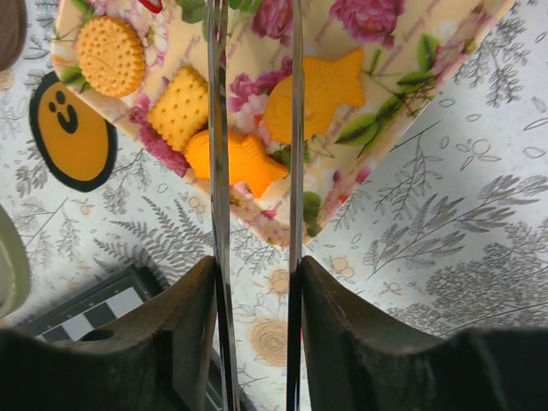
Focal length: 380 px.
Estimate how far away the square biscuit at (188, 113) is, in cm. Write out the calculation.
True size: about 3.2 cm
Edge pixels: (164, 92), (203, 126)
Size in the image = sqrt((203 - 164)^2 + (126 - 92)^2) = 52 px
Distance from the camera = focal length * true size / size in the image = 380 * 3.2 / 52 = 23.4 cm
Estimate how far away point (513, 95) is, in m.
0.185
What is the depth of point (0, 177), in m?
0.337
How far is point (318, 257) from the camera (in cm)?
25.5
